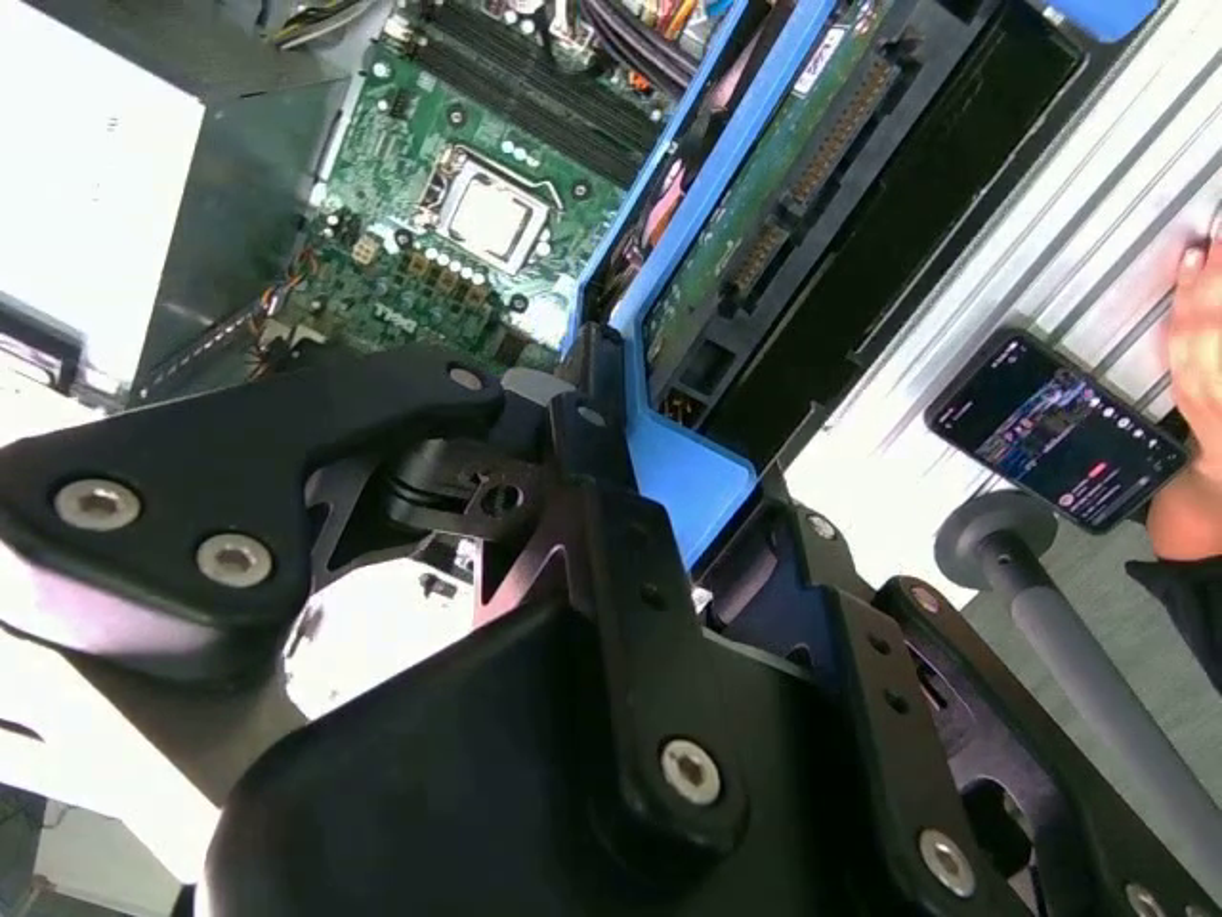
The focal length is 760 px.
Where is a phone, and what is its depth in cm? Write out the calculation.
Pixel: (1024, 411)
Edges: (1023, 487), (1094, 379)
Size in the image = √((1094 - 1023)² + (487 - 379)²) = 129 px
Physical size ≈ 8.0 cm
Distance = focal length · physical size / size in the image = 760 · 8.0 / 129 = 47.1 cm
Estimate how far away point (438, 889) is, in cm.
5.5
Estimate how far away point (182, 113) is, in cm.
26.8
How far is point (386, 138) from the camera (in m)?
0.402
